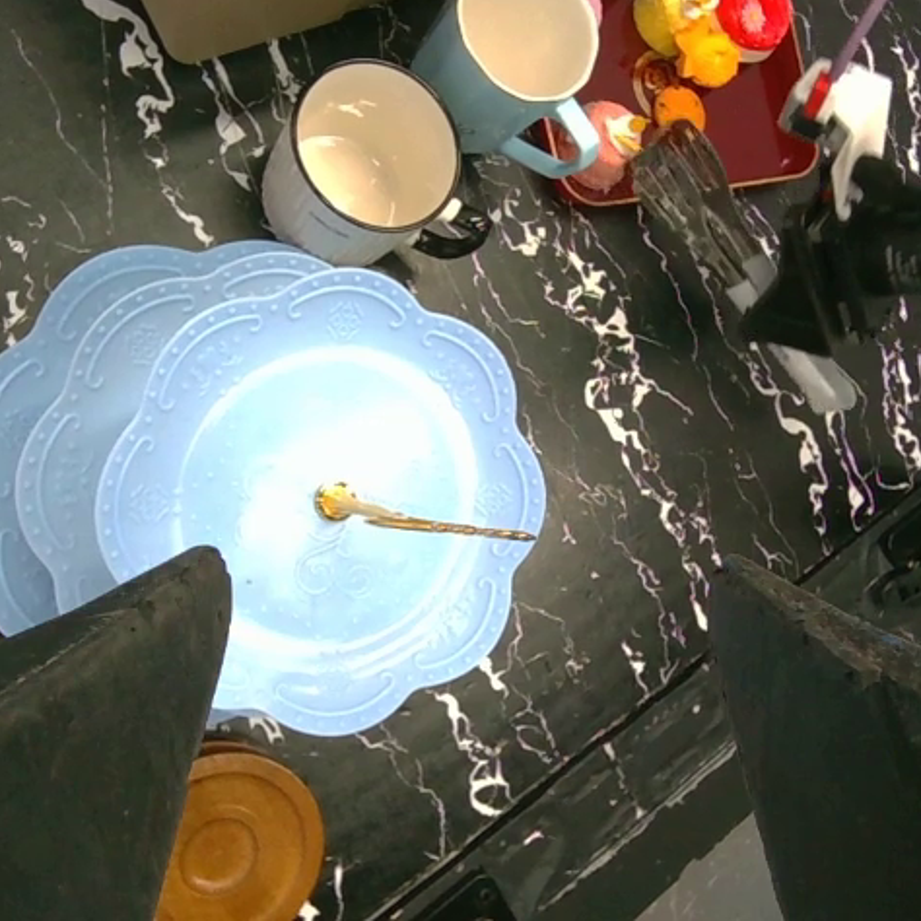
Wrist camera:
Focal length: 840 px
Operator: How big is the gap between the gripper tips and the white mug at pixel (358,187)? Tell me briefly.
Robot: About 12.3 in straight-line.
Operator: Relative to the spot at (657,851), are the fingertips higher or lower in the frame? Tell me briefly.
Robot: The fingertips are higher in the frame.
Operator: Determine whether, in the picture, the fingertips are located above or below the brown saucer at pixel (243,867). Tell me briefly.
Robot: In the picture, the fingertips are above the brown saucer at pixel (243,867).
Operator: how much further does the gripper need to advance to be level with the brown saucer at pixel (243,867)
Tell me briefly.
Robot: The brown saucer at pixel (243,867): 1.4 in.
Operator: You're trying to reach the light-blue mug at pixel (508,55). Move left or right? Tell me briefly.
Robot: Right, no doubt.
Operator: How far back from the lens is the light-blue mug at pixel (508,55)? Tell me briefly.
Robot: Close to 17.1 in.
